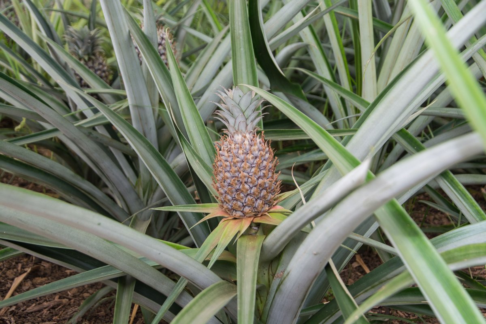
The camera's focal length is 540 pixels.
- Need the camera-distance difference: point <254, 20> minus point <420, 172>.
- 52 centimetres.
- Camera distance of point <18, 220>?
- 69 centimetres.
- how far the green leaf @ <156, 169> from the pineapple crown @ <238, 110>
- 20 centimetres.
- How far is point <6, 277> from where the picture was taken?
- 127 centimetres.
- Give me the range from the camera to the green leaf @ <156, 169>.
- 98 centimetres.
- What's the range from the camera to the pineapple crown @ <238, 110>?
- 90 centimetres.
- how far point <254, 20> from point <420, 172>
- 62 centimetres.
